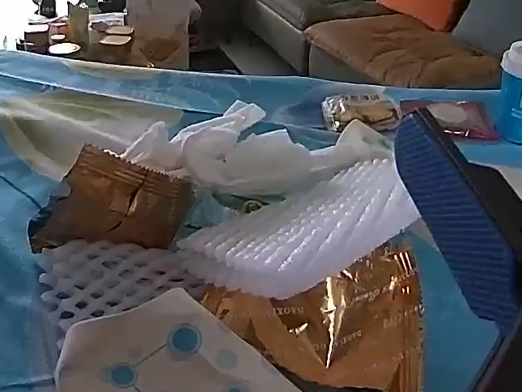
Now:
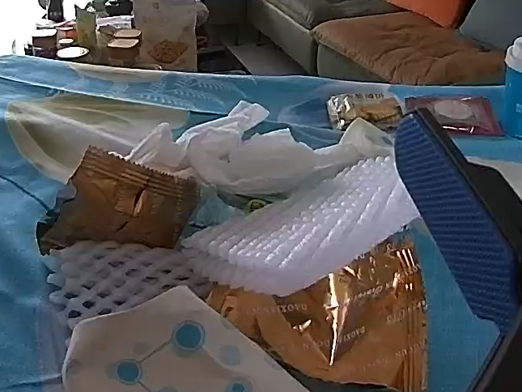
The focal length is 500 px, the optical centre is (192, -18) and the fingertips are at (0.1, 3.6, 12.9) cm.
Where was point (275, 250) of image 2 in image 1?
[274, 253]
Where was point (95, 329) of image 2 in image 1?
[89, 331]
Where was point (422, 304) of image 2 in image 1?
[419, 308]
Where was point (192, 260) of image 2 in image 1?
[187, 261]
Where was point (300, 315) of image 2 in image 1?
[297, 318]
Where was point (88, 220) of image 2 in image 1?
[81, 219]
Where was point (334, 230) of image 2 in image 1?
[334, 232]
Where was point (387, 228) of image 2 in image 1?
[386, 231]
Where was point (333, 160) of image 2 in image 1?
[330, 162]
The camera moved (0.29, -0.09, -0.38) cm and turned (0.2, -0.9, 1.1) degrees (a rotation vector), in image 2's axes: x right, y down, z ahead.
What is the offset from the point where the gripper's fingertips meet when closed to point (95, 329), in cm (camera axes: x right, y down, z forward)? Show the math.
Match in image 1: (89, 331)
Lens distortion: too large to triangulate
Depth by eye ≈ 13.9 cm
Right of the camera ≈ -3.3 cm
Down from the camera ≈ 11.9 cm
From the fingertips = (right, down, depth) - fingertips = (-3.3, 11.9, 13.9) - (0.1, 3.6, 12.9) = (-3.4, 8.3, 1.0) cm
Is that point where the fingertips would close? no
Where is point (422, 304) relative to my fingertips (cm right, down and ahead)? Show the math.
Match in image 1: (419, 308)
Lens distortion: large, but it has little effect on this depth
Without the rotation = (419, 308) rotated by (-0.2, 0.9, -1.1) degrees = (435, 308)
Disparity in x = 435 - 422 = 13 px
Pixels from centre = 435 - 192 = 243 px
Depth = (focal length · move right - pixels from centre · move ahead) / disparity = (500 · 0.29 - 243 · (-0.38)) / 13 = (145 - (-92.34)) / 13 = 237.34 / 13 = 18.3 cm
Right of the camera ≈ 11.1 cm
Down from the camera ≈ 15.4 cm
From the fingertips = (right, down, depth) - fingertips = (11.1, 15.4, 18.3) - (0.1, 3.6, 12.9) = (11.0, 11.8, 5.4) cm
Is that point where the fingertips would close? no
